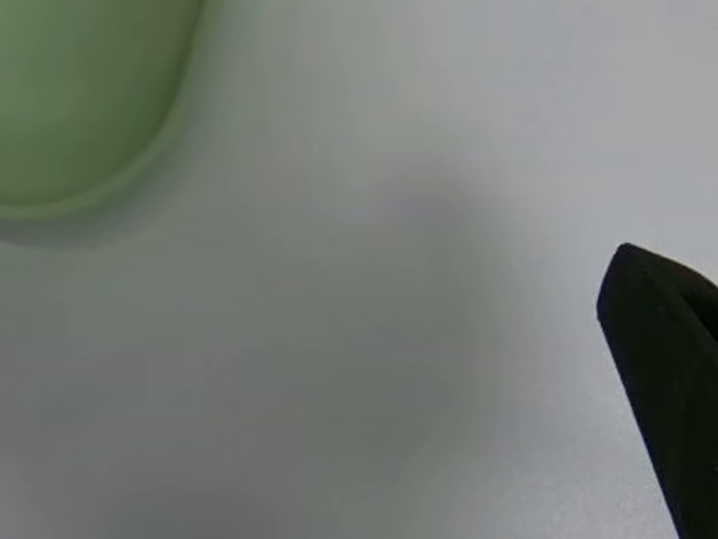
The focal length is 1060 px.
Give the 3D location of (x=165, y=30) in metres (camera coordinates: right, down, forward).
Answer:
(-0.040, -0.049, 0.218)

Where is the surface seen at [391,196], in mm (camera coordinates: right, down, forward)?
(5, -14, 216)

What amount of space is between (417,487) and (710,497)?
0.110m

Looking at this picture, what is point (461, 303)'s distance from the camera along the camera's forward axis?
0.213 m

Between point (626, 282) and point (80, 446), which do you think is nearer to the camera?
point (626, 282)

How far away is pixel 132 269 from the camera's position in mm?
213

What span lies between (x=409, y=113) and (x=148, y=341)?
0.224 feet

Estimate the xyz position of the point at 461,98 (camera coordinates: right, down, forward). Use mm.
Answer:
(18, -33, 219)

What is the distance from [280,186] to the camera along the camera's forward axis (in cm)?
21.6

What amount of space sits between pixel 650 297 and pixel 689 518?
0.022 metres

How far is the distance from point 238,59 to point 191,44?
1.0cm

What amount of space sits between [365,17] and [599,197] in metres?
0.057

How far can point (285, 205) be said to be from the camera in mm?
215

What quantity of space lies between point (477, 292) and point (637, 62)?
2.08 inches

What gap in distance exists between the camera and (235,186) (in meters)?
0.215

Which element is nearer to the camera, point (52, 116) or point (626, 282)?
point (626, 282)

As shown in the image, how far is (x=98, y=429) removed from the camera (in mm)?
208

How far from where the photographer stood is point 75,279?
212 millimetres

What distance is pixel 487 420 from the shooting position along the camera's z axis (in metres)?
0.210

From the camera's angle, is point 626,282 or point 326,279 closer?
point 626,282

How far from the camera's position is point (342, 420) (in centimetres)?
20.9
